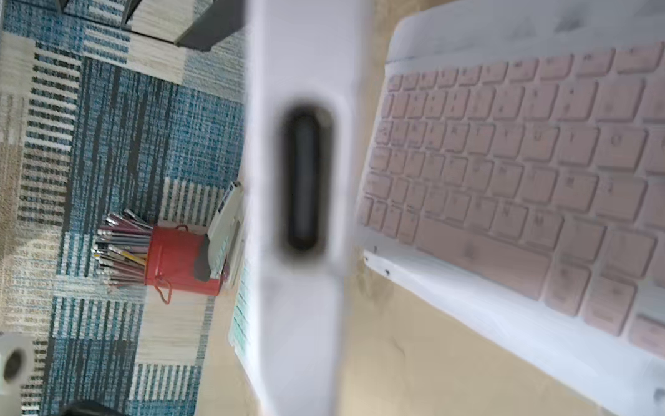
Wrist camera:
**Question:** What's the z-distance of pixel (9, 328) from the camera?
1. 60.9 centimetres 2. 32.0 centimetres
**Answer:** 1

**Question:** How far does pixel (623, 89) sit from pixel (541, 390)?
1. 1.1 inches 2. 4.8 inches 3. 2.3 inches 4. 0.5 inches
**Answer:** 2

